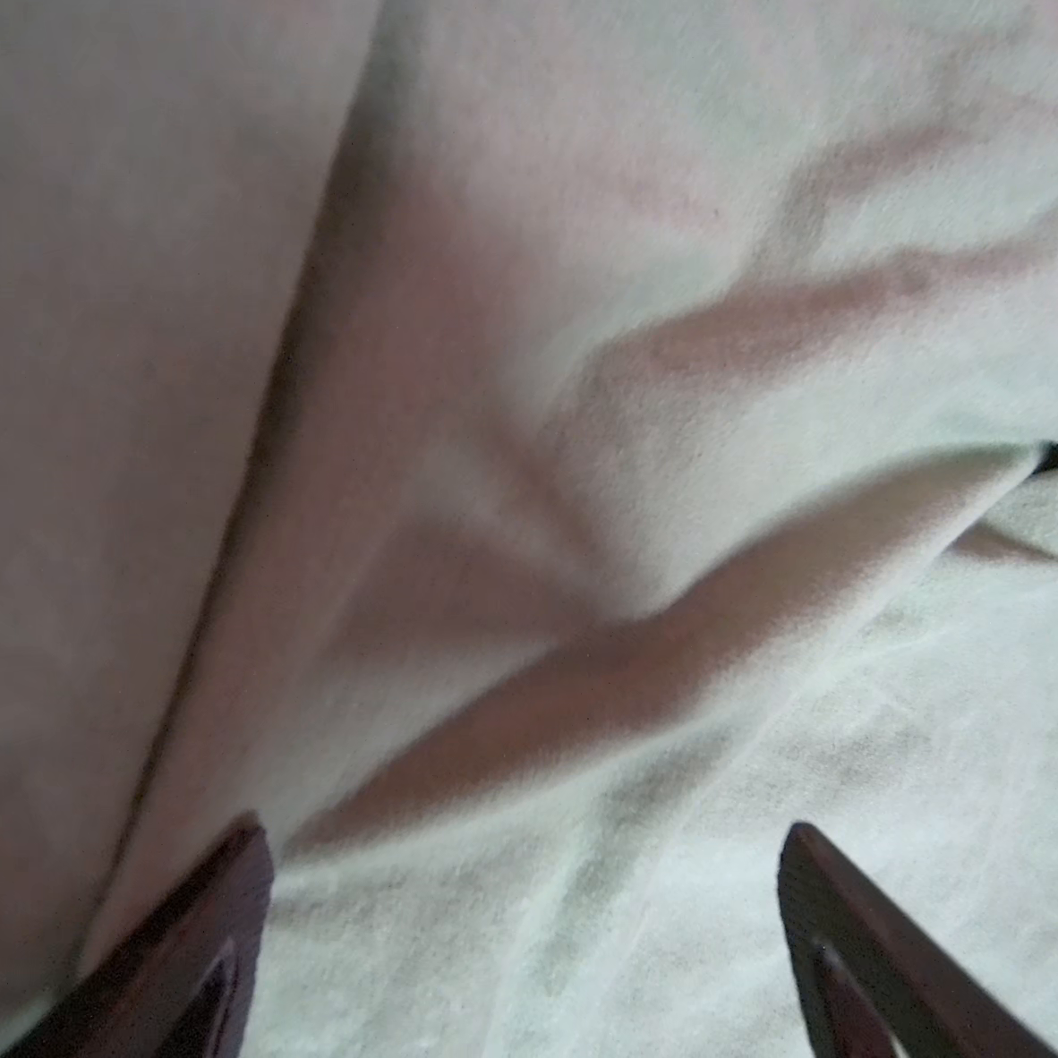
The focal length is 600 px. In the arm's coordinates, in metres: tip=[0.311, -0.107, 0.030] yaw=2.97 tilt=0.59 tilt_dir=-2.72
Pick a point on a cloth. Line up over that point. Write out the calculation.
Cloth: pixel (640, 336)
Where the gripper would land: (458, 786)
Offset right in the image ≈ 0.038 m
Offset up in the image ≈ 0.079 m
Image right, in the arm's axes = (cos(yaw), sin(yaw)) = (cos(2.97), sin(2.97)) = (-0.985, 0.171)
Image up, in the arm's axes = (-sin(yaw), cos(yaw)) = (-0.171, -0.985)
Move = offset right × image right + offset up × image up = 0.038 × (-0.985, 0.171) + 0.079 × (-0.171, -0.985) = (-0.051, -0.071) m
Goal = tip + move = (0.311, -0.107) + (-0.051, -0.071) = (0.260, -0.178) m
Length of the move = √((-0.051)² + (-0.071)²) = 0.087 m
Lined up to begin with (within 0.02 m)? 0.087 ≥ 0.02, so no
